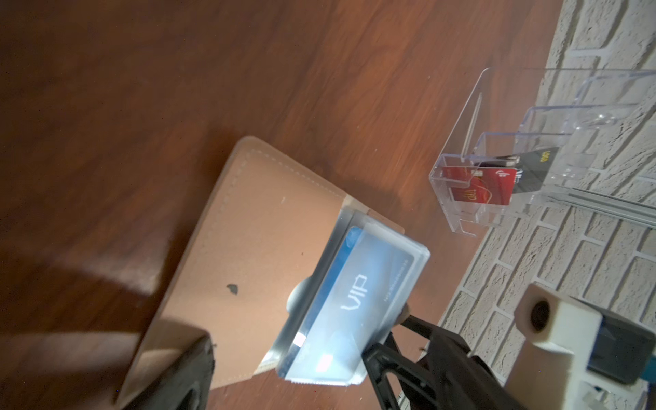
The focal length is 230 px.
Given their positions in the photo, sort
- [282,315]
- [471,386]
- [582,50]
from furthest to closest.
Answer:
[582,50] → [282,315] → [471,386]

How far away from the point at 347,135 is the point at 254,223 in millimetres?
64

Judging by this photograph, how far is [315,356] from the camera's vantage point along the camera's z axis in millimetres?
137

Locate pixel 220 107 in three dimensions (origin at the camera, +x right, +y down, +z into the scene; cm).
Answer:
(-3.3, -3.1, 7.4)

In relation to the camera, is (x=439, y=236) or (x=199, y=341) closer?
(x=199, y=341)

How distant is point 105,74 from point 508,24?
29.9 cm

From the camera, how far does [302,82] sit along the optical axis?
0.090m

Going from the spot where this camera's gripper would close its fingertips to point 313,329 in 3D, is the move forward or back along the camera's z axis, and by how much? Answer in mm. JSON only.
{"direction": "forward", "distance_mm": 33}

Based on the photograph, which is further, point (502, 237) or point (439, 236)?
point (502, 237)

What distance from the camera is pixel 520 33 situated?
0.785 ft

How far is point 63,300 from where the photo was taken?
2.46 inches

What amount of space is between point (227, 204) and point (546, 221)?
91.5 centimetres

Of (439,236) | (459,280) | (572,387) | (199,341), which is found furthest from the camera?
(459,280)

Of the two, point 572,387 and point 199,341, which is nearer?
point 199,341

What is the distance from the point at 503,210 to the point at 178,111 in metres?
0.320

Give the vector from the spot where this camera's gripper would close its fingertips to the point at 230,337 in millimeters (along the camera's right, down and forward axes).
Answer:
(-38, -1, 1)

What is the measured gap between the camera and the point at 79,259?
62 mm

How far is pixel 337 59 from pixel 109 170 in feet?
0.287

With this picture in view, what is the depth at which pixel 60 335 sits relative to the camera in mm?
65

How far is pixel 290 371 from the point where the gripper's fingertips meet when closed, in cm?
5.3

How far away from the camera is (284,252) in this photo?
9.4 centimetres

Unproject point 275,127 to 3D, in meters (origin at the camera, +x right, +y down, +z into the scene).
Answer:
(-0.018, -0.030, 0.089)

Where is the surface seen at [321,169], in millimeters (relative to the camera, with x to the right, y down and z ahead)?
(0, -19, 112)

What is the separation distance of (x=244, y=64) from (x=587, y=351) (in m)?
0.232

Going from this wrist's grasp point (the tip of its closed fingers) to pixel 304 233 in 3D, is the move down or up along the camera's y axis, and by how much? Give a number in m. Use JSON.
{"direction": "up", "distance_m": 0.041}

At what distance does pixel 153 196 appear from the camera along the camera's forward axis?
7.0 cm

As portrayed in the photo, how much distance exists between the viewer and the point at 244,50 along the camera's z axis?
73mm
